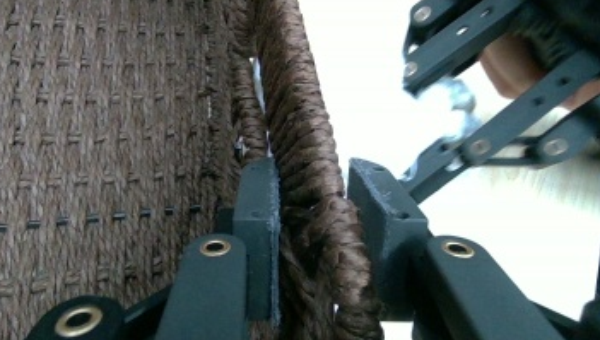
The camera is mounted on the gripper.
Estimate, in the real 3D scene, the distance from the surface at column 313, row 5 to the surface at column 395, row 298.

26.5 centimeters

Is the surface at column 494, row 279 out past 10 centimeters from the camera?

No

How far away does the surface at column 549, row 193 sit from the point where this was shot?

26.5 centimeters

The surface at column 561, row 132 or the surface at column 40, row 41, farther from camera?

The surface at column 40, row 41

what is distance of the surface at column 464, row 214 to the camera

23.7 centimeters

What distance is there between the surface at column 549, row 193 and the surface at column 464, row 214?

7.6 centimeters

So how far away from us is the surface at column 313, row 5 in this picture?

29.3 centimeters

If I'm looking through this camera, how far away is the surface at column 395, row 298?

8.1 centimeters

